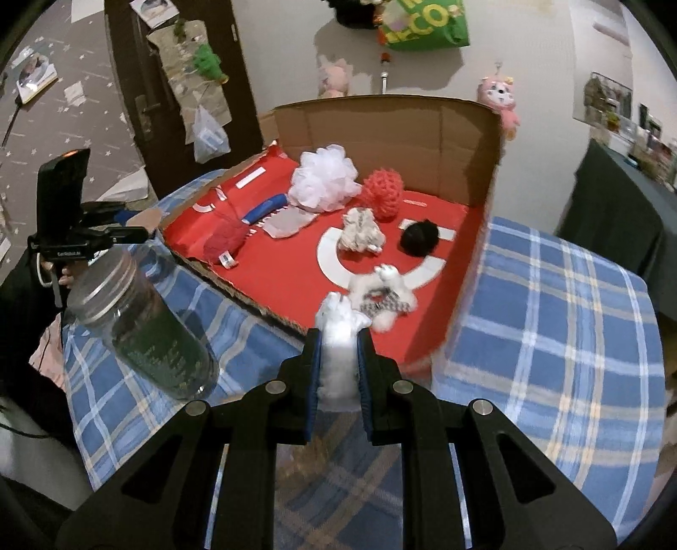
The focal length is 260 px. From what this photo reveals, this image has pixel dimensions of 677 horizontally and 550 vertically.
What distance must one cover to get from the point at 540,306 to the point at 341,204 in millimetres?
265

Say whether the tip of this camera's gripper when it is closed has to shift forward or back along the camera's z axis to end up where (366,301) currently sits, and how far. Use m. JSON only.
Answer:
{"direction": "forward", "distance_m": 0.081}

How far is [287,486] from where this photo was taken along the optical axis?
0.122m

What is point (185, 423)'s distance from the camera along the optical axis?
0.187ft

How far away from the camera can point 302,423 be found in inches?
2.65

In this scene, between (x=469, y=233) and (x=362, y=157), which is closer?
(x=469, y=233)

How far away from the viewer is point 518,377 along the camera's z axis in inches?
5.83

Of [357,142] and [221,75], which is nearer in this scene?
[357,142]

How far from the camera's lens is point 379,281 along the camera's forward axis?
22.2 cm

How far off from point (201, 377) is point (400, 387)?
164 mm

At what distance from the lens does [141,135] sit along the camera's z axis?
2.986ft

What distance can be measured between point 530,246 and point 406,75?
1.038 metres

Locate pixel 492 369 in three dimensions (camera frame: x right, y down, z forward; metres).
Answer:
(0.116, 0.074, 0.159)

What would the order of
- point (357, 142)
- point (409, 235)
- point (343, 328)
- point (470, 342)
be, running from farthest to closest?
point (357, 142)
point (409, 235)
point (470, 342)
point (343, 328)

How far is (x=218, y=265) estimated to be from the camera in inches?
11.28

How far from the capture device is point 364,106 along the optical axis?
0.302 metres

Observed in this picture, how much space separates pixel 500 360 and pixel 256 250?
28.1 cm

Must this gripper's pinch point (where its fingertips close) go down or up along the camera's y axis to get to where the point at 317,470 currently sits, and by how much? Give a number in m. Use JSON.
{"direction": "down", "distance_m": 0.091}

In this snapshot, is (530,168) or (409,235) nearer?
(409,235)

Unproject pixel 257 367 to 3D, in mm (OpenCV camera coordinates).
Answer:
(-63, 78, 193)

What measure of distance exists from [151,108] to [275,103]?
2.495ft

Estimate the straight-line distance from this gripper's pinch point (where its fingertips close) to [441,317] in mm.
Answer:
102

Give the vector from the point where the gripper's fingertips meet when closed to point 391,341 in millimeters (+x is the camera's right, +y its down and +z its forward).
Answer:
(41, 18, 62)

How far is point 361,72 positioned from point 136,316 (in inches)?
51.10

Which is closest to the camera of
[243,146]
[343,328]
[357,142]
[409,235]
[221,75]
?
[343,328]

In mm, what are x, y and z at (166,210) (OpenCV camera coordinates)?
(-383, -134, 490)

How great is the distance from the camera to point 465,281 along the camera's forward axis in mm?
129
